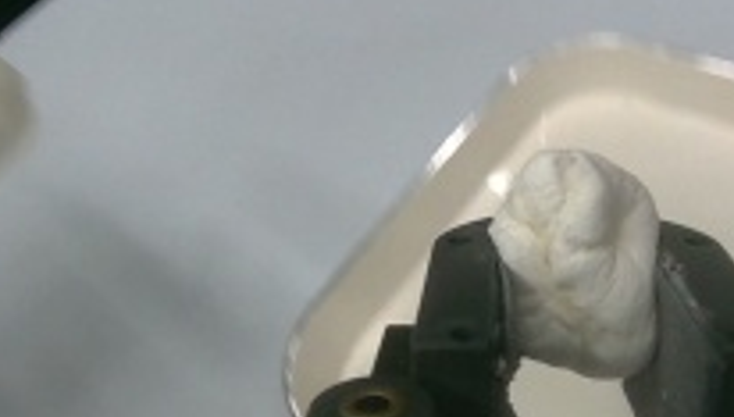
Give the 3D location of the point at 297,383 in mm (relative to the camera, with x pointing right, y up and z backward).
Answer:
(-18, -48, -215)

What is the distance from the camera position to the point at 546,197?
10.1cm

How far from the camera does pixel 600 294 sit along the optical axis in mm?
94

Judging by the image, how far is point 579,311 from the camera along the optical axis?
95 mm

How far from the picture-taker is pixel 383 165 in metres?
0.275

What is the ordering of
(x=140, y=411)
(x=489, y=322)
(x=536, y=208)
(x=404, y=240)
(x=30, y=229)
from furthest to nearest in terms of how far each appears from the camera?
(x=30, y=229) → (x=140, y=411) → (x=404, y=240) → (x=536, y=208) → (x=489, y=322)

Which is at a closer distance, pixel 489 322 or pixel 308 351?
pixel 489 322

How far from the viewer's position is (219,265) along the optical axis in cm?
28.1

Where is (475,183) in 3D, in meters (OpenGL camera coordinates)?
(0.035, 0.008, -0.244)

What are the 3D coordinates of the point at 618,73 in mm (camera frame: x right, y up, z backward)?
(80, 43, -239)

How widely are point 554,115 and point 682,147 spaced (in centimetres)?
4.6

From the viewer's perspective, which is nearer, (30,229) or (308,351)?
(308,351)

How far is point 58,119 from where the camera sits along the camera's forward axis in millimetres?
385

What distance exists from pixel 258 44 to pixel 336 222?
0.396ft

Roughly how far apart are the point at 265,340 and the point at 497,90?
0.107m

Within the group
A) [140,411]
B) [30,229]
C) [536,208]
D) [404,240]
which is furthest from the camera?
[30,229]

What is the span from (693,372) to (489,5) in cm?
24.6

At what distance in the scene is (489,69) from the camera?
0.280m

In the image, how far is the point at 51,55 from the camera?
427 mm

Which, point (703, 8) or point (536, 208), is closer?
point (536, 208)

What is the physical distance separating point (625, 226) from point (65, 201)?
0.289m

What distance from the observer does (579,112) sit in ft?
0.810
